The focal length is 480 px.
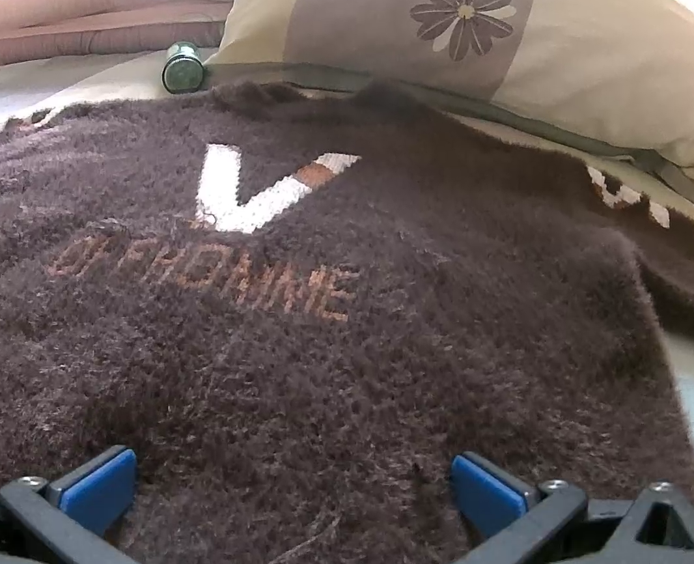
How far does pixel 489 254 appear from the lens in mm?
234

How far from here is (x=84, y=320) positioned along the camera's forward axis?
0.566 ft

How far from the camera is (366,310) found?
0.633 ft

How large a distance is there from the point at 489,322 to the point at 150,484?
14.0cm

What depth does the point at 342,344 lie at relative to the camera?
176mm

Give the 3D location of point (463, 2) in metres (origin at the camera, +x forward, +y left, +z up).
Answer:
(0.438, -0.127, 0.294)

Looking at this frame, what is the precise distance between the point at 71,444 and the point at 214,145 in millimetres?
245

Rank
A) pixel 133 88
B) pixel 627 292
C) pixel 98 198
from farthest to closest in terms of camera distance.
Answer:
pixel 133 88
pixel 98 198
pixel 627 292

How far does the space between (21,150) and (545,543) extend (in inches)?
16.11

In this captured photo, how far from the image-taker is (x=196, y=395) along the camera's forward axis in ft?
0.490

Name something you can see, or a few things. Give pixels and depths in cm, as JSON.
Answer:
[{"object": "green bottle", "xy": [183, 71], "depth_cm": 48.9}, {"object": "flowered pillow", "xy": [495, 17], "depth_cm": 43.5}, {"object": "brown sweater", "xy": [247, 310], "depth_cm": 18.5}]

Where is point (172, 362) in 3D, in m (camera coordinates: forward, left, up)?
(0.159, 0.060, -0.027)

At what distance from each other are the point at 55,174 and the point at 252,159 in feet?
0.437

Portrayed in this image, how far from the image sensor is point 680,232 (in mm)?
310

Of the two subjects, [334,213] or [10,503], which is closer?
[10,503]

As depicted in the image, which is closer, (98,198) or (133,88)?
(98,198)

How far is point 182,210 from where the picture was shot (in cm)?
24.4

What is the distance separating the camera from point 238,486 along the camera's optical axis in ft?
0.414
